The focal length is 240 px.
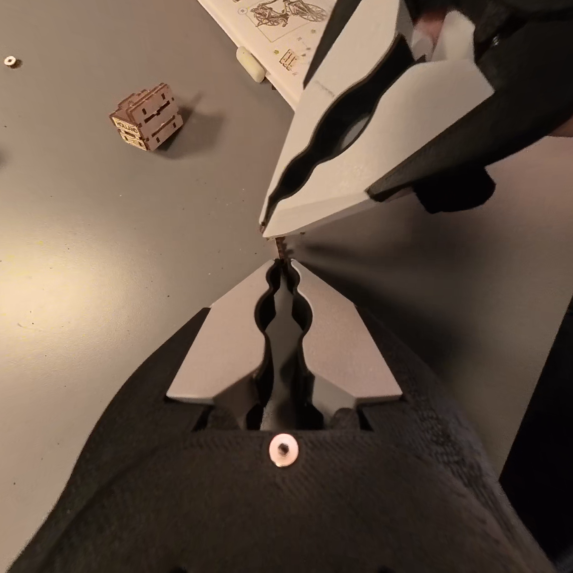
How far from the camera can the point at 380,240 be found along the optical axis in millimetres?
155

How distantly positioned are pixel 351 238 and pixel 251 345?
0.107 m

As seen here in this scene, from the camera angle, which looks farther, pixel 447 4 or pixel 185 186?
pixel 185 186

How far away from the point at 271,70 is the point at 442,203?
0.161 m

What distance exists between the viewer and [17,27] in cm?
20.4

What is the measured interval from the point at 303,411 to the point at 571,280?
17.9 centimetres

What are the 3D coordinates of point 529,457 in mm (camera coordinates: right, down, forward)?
(197, 139, 195)

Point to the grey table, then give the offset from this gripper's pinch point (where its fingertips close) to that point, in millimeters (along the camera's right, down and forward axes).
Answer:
(93, 232), offset (-131, -21, 11)

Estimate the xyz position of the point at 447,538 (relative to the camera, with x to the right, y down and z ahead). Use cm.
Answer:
(2.6, 4.1, 4.0)

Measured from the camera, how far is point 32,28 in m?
0.203

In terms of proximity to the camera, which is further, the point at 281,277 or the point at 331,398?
the point at 281,277

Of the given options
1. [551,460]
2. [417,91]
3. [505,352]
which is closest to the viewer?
[417,91]

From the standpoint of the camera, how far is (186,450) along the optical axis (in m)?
0.050

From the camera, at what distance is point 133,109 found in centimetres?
14.4

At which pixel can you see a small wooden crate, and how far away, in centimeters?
[146, 121], 15.2 centimeters

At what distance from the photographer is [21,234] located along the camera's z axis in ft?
0.540

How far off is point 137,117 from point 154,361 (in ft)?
0.504

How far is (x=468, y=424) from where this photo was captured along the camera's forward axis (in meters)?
0.132

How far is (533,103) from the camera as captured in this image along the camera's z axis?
2.40 inches
